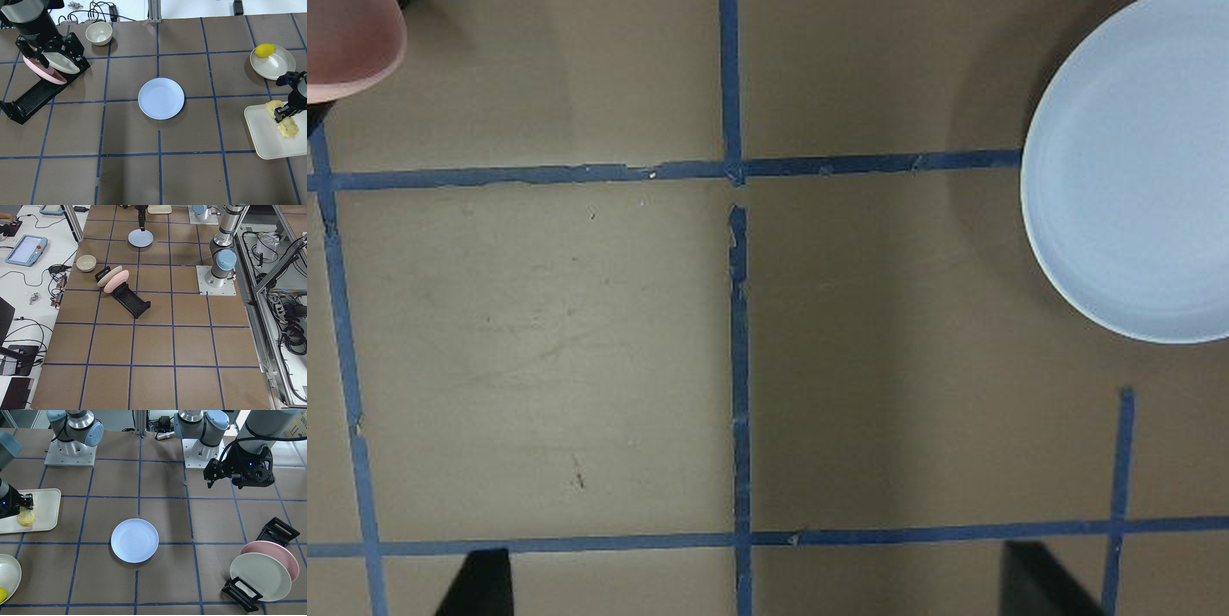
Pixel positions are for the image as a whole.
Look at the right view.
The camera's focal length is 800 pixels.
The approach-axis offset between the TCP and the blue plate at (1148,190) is 317 mm.
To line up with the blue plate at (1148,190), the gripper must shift right.
